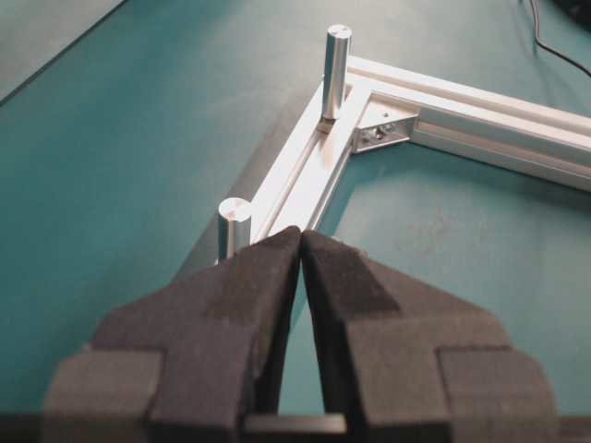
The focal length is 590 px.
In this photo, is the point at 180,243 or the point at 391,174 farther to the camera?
the point at 391,174

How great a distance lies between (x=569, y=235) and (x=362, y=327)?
280 mm

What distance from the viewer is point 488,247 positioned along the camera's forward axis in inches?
12.17

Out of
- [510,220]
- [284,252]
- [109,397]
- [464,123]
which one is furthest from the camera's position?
[464,123]

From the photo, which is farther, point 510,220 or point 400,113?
point 400,113

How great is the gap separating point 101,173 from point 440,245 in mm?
190

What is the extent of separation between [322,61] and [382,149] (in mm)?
98

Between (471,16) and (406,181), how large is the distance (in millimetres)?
211

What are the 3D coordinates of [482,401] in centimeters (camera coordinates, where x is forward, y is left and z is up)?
(6.7, -2.3, -2.1)

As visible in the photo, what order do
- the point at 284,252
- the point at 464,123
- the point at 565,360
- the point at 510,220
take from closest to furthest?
the point at 284,252
the point at 565,360
the point at 510,220
the point at 464,123

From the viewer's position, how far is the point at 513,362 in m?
0.072

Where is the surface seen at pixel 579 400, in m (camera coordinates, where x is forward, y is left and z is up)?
(0.253, -0.128, -0.079)

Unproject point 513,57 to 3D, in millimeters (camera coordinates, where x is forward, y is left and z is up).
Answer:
(436, -170, 119)

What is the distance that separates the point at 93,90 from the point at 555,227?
11.54 inches

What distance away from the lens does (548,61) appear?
0.435 metres

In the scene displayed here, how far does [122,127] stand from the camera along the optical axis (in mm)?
358

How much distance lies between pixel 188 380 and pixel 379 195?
27.2 cm

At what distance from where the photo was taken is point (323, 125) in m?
0.335

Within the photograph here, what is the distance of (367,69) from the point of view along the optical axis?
0.375 meters

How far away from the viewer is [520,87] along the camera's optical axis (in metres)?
0.411

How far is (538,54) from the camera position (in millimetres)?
441

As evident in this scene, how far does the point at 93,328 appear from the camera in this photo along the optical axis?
264 millimetres
